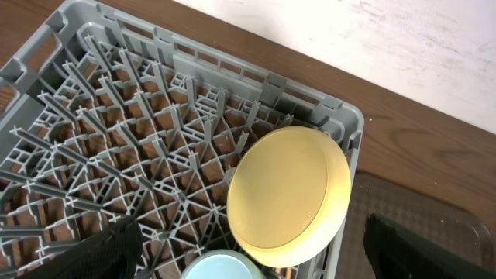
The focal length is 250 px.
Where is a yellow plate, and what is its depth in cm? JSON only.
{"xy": [291, 190], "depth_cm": 29.9}
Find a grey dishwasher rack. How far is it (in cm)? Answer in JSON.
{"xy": [77, 46], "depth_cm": 42.6}
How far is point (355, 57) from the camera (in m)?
0.506
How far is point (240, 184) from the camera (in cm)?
36.3
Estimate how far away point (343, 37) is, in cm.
47.5
